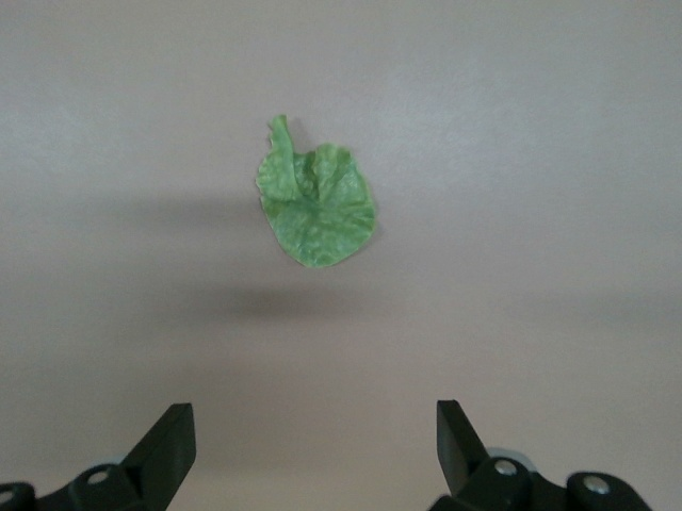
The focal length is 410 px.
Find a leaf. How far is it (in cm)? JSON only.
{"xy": [315, 197], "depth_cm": 39.1}
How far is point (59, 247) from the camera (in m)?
0.408
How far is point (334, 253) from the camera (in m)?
0.402
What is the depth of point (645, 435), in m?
0.437
